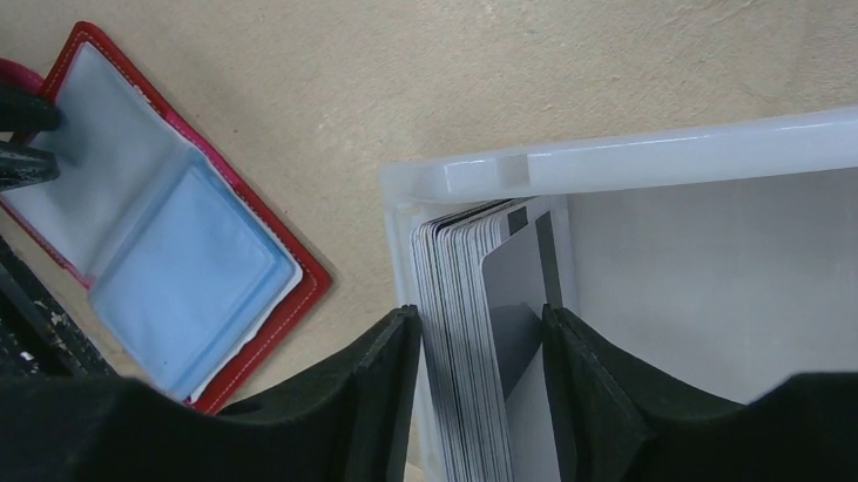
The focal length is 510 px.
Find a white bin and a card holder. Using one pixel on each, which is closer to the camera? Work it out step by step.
White bin: at (772, 232), depth: about 16.8 cm
Card holder: at (198, 273), depth: about 21.4 cm
Depths: 16.8 < 21.4
Answer: white bin
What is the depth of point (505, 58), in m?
0.181
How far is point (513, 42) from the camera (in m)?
0.179
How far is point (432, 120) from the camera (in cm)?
19.1
